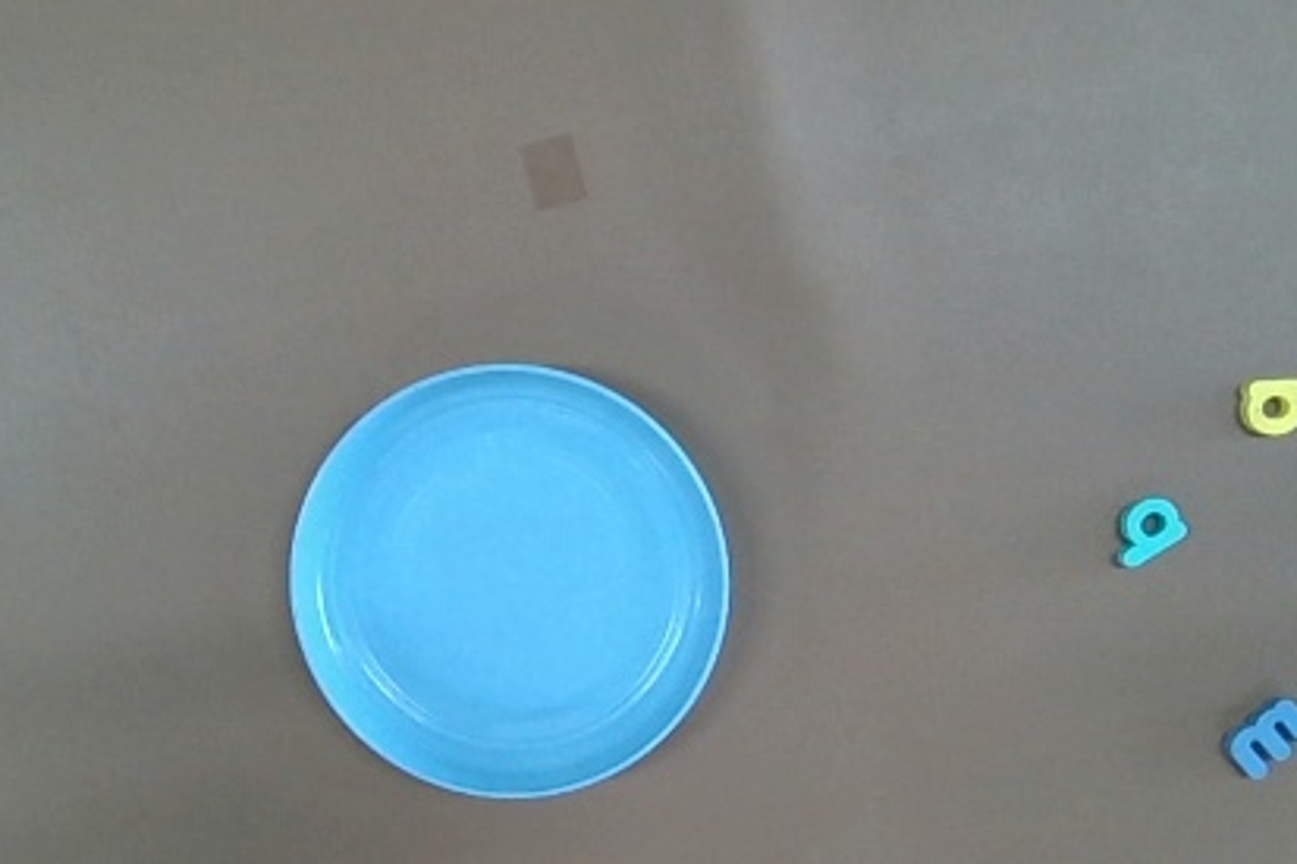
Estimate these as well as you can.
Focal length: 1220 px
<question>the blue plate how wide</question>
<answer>196 millimeters</answer>
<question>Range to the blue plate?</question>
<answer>565 millimeters</answer>
